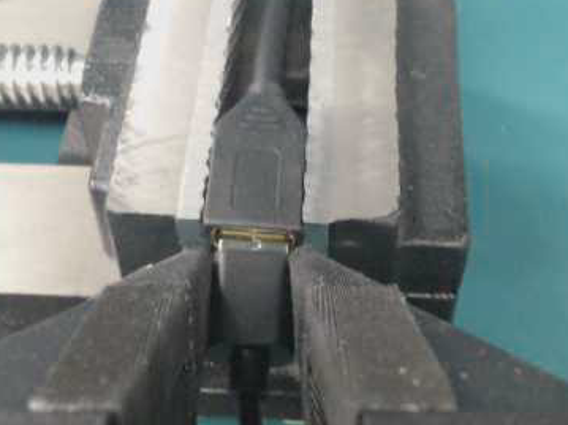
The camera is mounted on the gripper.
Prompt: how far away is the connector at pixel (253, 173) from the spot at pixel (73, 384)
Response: 3.6 in.

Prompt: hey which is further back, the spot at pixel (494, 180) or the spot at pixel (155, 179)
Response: The spot at pixel (494, 180).

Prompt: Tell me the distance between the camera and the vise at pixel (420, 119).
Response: 8.0 in.

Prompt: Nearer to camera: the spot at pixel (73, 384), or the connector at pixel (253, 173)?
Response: The spot at pixel (73, 384).

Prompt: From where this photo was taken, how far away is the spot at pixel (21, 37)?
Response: 9.6 in.

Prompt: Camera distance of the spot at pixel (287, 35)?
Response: 8.3 in.

